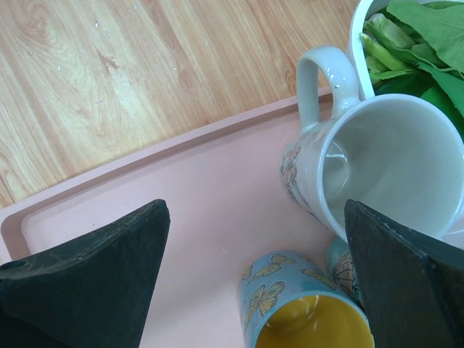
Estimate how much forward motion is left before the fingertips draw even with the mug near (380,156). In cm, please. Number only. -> 9.1
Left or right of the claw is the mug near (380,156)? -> right
